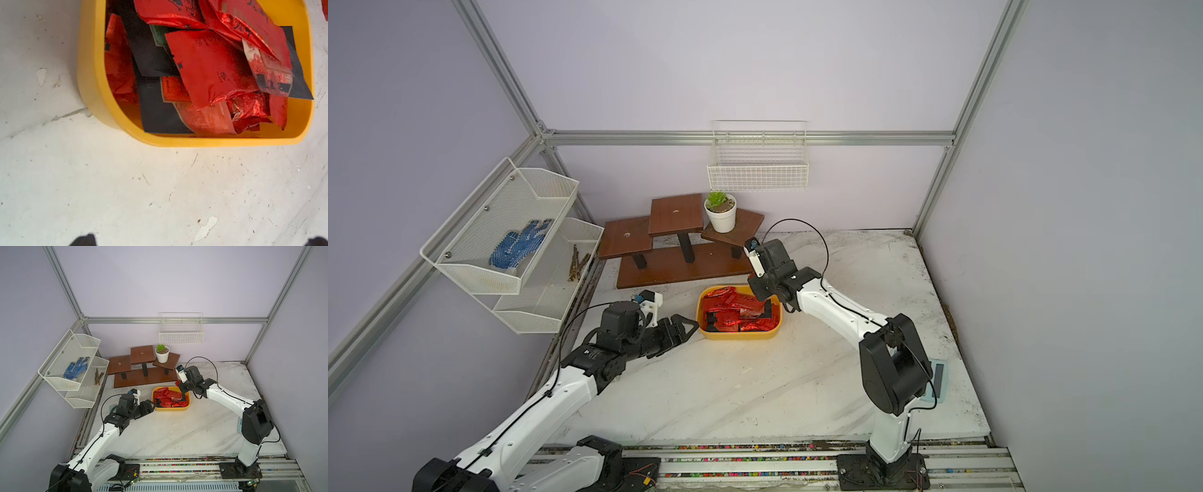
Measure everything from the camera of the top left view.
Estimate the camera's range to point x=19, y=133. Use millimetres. Close to 202mm.
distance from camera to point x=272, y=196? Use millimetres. I'd say 356mm.
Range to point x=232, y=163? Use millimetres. About 316mm from the camera.
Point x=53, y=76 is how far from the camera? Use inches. Somewhere near 8.4in.
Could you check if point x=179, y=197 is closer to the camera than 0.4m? yes
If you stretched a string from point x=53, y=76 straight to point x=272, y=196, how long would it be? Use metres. About 0.279m apart.
